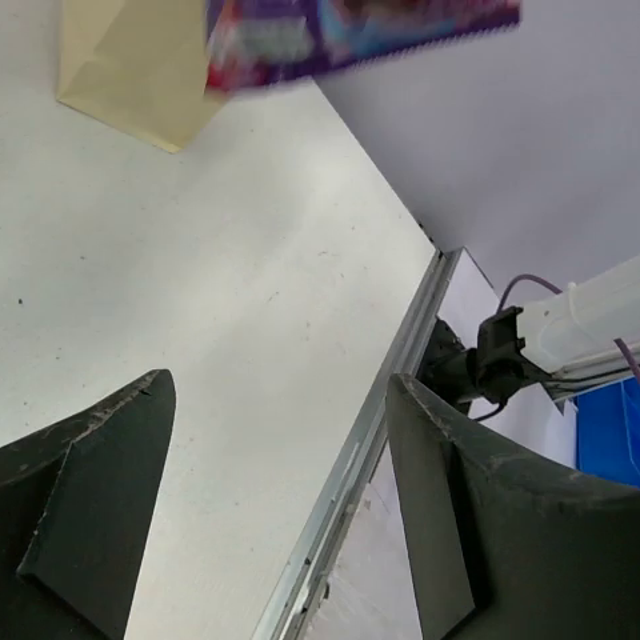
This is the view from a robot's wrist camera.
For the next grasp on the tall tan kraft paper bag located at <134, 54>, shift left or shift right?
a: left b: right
a
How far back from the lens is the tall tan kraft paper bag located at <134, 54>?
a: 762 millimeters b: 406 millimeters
b
